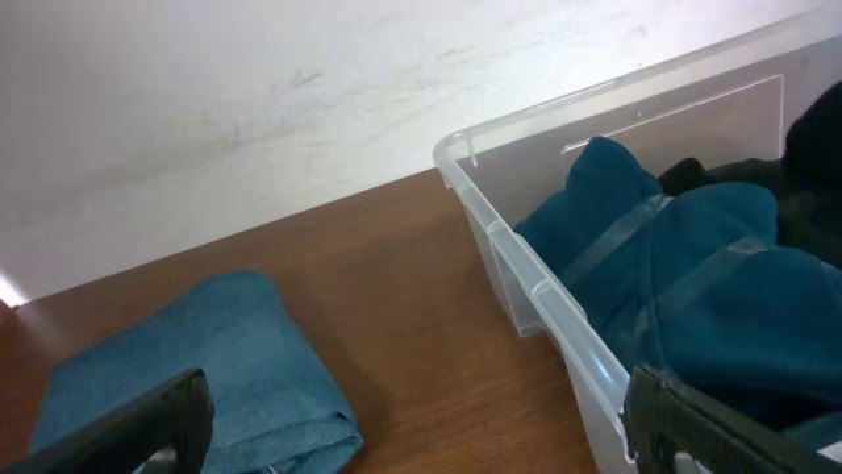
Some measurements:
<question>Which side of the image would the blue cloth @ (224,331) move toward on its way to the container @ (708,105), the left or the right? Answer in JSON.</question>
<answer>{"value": "right"}</answer>
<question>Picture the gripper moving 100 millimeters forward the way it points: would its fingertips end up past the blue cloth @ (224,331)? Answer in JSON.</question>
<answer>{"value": false}</answer>
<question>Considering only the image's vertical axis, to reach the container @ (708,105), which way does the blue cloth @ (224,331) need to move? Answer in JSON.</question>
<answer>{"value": "up"}</answer>
